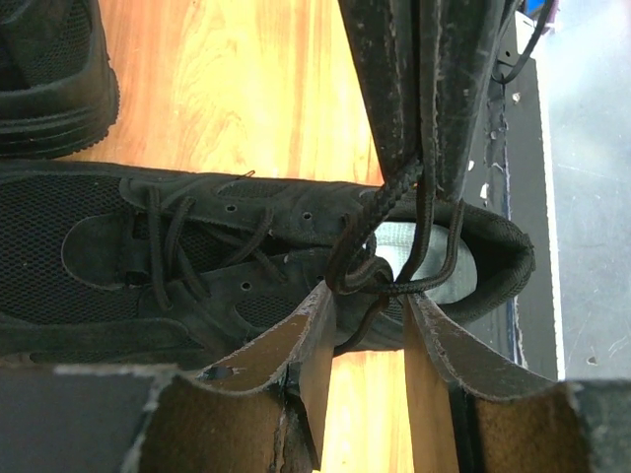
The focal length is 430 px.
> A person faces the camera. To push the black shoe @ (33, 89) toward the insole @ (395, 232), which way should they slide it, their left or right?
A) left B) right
A)
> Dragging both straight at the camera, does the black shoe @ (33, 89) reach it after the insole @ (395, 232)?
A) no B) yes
A)
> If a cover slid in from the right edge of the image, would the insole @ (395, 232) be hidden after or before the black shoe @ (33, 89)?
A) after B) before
B)
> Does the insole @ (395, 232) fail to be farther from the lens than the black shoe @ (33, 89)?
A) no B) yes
A)
